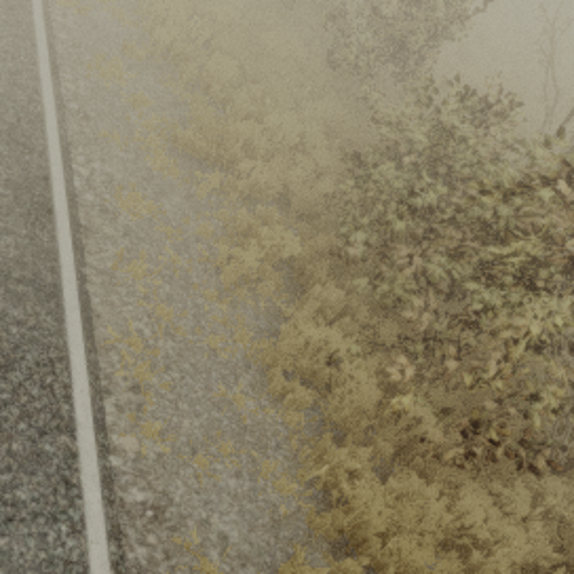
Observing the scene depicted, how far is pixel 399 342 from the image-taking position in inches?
356

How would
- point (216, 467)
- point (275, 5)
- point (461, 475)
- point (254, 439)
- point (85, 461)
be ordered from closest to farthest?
point (85, 461), point (216, 467), point (254, 439), point (461, 475), point (275, 5)

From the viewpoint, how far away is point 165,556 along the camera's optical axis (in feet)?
18.5

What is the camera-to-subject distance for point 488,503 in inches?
285

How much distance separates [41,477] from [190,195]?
16.4 feet

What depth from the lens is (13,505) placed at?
5.05 m

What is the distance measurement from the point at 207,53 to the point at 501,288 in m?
7.76

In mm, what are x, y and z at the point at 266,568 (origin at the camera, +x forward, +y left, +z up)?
(6065, 215, -2524)

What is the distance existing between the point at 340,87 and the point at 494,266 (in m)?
7.84

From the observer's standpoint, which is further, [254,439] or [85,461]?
[254,439]

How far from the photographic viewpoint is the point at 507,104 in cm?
948

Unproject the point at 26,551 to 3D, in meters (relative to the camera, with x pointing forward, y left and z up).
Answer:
(4.87, 2.00, -2.04)

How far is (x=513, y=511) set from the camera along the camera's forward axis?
791 cm

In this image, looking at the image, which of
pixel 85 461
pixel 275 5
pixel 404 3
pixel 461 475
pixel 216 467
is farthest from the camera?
pixel 275 5

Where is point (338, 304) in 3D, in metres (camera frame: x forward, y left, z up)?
(8.65, -0.57, -0.23)

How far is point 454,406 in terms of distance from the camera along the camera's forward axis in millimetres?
8919

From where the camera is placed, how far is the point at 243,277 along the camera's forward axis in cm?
859

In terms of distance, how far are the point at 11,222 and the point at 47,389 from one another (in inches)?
86.7

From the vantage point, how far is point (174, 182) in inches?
369

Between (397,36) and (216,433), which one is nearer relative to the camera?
(216,433)

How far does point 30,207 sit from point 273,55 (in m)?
7.54

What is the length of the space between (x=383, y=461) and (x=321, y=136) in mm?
6036
